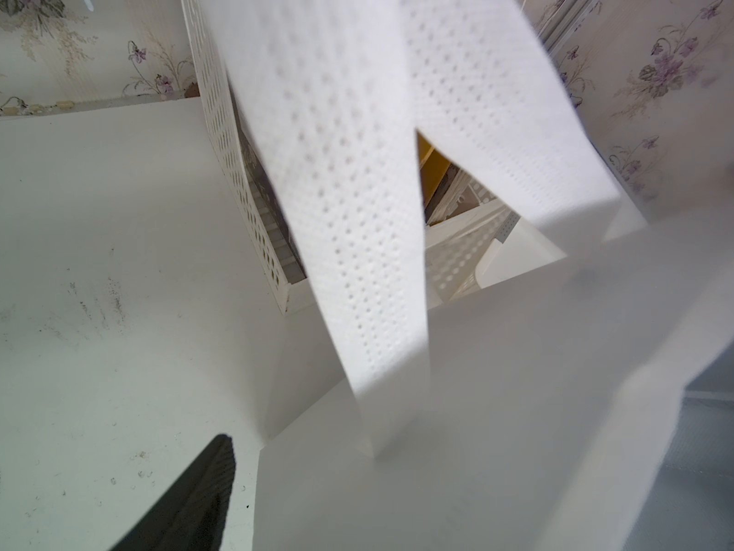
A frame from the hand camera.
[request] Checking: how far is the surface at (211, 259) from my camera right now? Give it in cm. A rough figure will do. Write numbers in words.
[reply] thirty-four centimetres
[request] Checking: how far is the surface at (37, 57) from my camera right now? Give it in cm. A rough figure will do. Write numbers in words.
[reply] thirty-two centimetres
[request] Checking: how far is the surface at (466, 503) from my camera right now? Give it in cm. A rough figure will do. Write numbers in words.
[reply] seven centimetres
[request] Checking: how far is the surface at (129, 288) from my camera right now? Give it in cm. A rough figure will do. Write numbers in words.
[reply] thirty-one centimetres
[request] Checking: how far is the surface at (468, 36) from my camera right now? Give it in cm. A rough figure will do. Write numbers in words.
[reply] six centimetres
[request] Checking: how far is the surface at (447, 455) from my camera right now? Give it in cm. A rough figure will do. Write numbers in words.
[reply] eight centimetres
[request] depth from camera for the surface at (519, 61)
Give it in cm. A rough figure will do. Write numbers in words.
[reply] six centimetres
